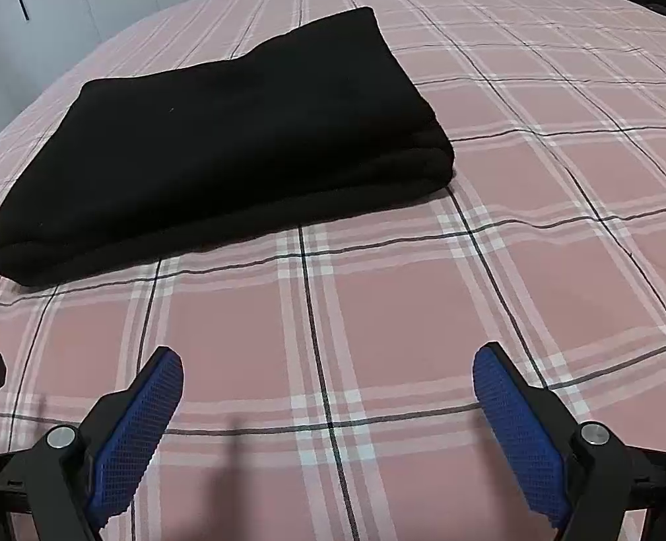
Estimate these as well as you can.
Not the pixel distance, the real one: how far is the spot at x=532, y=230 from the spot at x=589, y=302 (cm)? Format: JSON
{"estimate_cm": 5.6}

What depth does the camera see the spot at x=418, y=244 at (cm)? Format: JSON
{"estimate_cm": 22.1}

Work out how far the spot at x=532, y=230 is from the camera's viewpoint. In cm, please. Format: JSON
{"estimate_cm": 21.4}

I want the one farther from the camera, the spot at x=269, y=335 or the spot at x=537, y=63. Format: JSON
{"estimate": "spot at x=537, y=63"}

